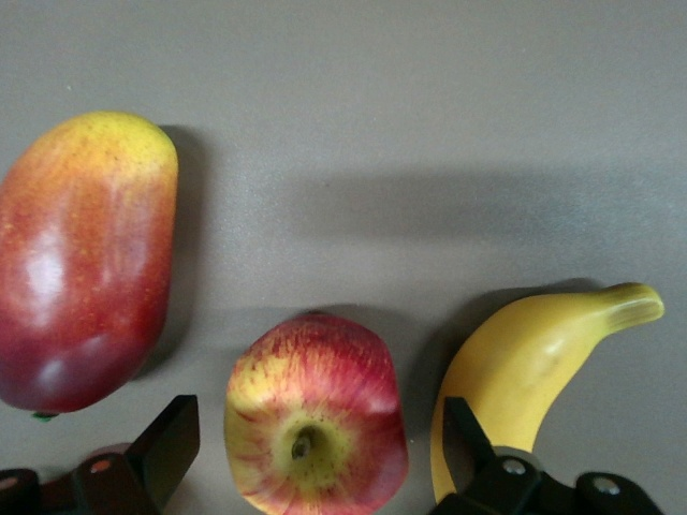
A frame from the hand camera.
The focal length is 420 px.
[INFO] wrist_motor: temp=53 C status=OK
I'm checking: the banana seen at (537,370) further than 20 centimetres from the camera? Reply YES or NO.
NO
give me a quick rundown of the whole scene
Three fruits sit on a plain grey surface: a red-and-yellow mango-like fruit on the left, a red-and-yellow apple in the lower middle and a yellow banana on the right. Two black gripper fingers come in from the bottom corners. The fruits cast soft shadows and the rest of the surface is clear.
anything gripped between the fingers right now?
No, nothing is clamped between the fingers.
Report the depth value at the apple seen at (317,420). Tell me briefly.
About 13.4 centimetres.
What distance separates the apple seen at (317,420) from the red-and-yellow mango seen at (85,259)? Tell me briefly.
approx 9.5 centimetres
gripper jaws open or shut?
Open, fingers spread apart
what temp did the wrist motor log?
The wrist motor logged 53 C.
